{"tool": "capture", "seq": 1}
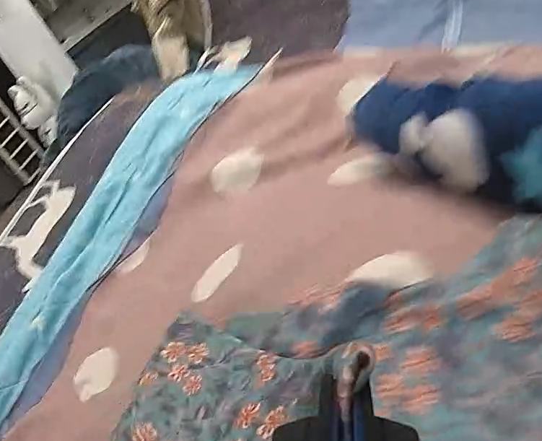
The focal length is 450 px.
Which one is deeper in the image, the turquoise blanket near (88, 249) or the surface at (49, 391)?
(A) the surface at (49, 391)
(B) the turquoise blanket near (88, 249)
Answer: B
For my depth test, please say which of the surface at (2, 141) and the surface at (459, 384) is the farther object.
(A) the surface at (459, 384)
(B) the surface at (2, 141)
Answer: B
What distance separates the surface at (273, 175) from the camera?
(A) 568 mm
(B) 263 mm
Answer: A
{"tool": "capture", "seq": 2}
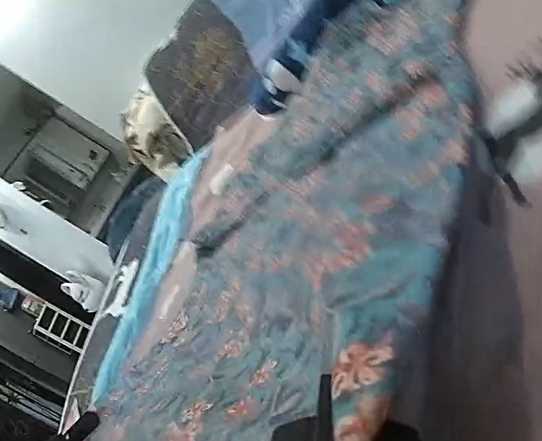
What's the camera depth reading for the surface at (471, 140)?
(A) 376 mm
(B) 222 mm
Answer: B
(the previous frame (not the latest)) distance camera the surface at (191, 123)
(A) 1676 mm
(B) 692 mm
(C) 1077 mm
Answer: B
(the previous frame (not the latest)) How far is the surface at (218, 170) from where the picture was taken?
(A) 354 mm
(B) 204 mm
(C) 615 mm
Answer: C
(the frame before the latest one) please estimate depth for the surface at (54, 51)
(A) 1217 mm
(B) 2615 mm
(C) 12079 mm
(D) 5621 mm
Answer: B
